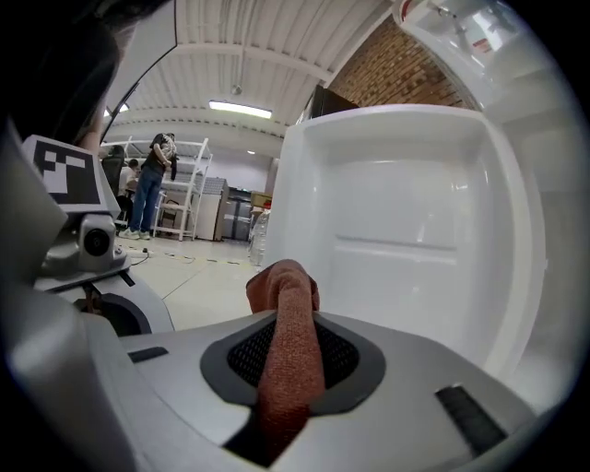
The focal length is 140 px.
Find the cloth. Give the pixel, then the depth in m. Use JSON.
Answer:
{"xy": [288, 323], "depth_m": 0.078}

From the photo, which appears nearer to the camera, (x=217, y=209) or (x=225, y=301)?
(x=225, y=301)

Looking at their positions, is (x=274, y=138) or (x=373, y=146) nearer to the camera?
(x=373, y=146)

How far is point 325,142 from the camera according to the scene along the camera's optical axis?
178mm

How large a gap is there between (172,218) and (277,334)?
392.8cm

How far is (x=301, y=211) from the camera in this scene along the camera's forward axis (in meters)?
0.176

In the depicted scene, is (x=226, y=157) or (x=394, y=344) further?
(x=226, y=157)

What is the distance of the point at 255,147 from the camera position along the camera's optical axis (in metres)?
3.267

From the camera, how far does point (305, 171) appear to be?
7.06 inches

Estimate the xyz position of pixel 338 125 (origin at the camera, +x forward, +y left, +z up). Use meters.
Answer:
(0.153, -0.057, 0.146)

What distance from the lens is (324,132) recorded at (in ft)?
0.549

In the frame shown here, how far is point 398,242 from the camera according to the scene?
13.4 centimetres

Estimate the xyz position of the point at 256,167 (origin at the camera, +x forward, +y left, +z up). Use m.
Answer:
(4.013, 1.225, 2.135)

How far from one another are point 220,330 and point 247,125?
406.7 cm

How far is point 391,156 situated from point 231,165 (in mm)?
4702

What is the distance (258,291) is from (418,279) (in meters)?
0.164

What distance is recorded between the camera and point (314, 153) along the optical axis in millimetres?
185

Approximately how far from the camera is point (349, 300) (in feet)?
0.499
